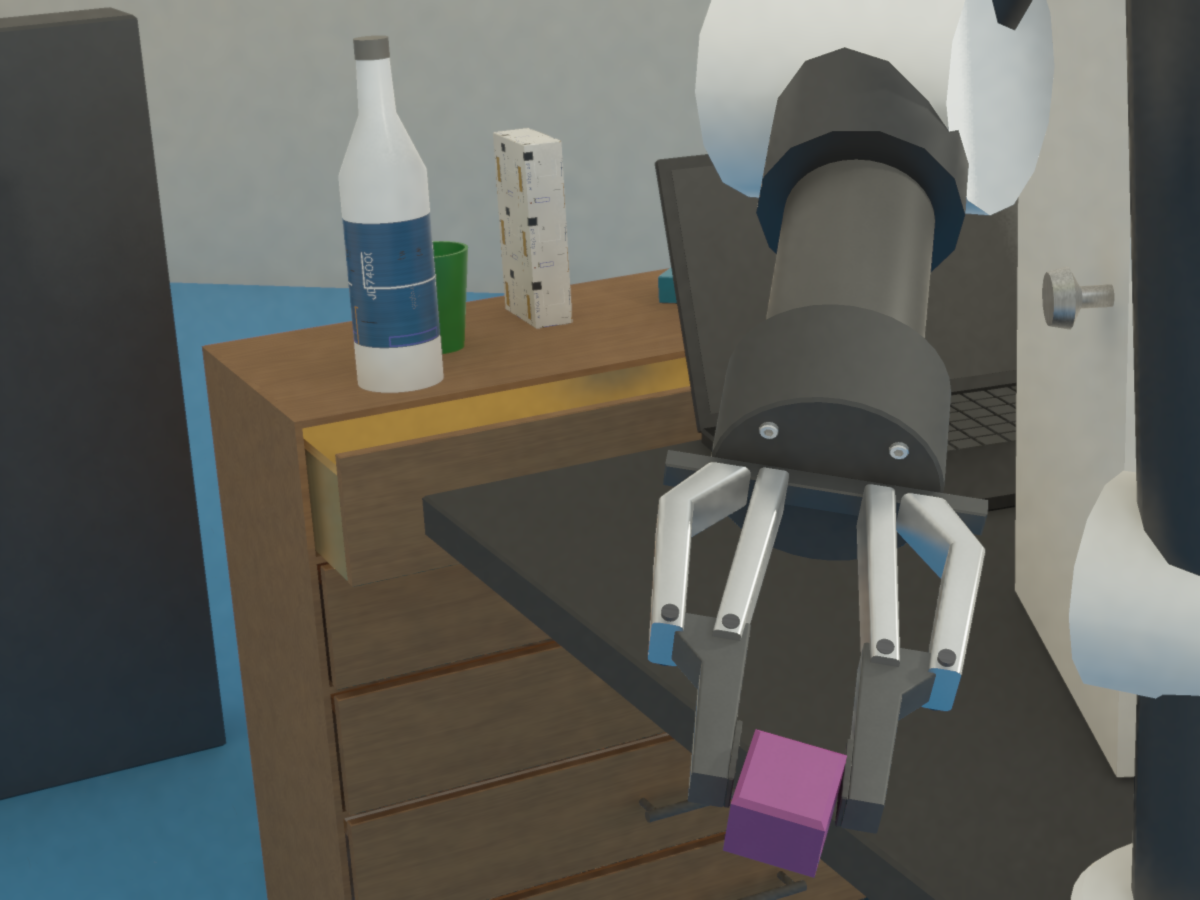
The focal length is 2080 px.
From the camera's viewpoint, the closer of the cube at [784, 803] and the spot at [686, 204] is the cube at [784, 803].
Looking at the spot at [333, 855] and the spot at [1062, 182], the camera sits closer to the spot at [1062, 182].
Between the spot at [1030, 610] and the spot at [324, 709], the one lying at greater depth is the spot at [324, 709].
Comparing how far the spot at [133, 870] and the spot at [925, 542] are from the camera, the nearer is the spot at [925, 542].
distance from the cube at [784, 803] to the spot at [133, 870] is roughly 6.4 feet
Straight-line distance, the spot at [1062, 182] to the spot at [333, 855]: 3.7 feet.
